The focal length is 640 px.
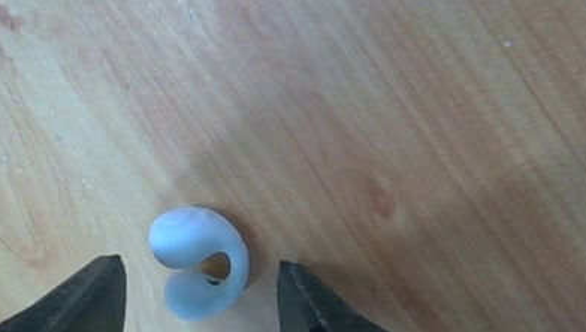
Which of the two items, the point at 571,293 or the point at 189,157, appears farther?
the point at 189,157

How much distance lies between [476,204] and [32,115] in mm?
115

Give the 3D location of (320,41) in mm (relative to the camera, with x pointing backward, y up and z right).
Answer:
(-136, 26, 5)

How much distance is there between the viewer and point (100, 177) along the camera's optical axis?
0.164m

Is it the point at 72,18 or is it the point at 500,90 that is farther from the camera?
the point at 72,18

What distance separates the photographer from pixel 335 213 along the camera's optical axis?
144 mm

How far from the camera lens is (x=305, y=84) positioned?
139 mm

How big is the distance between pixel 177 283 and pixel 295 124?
1.92 inches

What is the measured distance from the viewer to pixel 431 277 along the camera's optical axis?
5.50 inches

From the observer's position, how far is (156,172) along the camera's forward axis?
15.8 centimetres

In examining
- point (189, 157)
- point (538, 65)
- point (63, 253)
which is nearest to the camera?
point (538, 65)

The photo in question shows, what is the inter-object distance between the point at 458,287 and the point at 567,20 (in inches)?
2.22

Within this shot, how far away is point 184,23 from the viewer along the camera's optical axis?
0.478ft

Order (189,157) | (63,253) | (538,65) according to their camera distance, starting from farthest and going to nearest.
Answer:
(63,253) > (189,157) > (538,65)

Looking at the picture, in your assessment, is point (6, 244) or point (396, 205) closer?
point (396, 205)

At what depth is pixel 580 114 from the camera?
122 mm

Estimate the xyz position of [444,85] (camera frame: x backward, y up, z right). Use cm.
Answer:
(-12.9, 1.5, 2.9)

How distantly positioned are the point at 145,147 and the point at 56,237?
0.043 m

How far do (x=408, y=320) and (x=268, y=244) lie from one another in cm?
3.6

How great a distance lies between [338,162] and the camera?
0.141 meters

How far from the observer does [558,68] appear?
0.122 m

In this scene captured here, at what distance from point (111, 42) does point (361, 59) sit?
0.202 ft

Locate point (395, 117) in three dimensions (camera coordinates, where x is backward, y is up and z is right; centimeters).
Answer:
(-13.4, 1.0, 2.0)
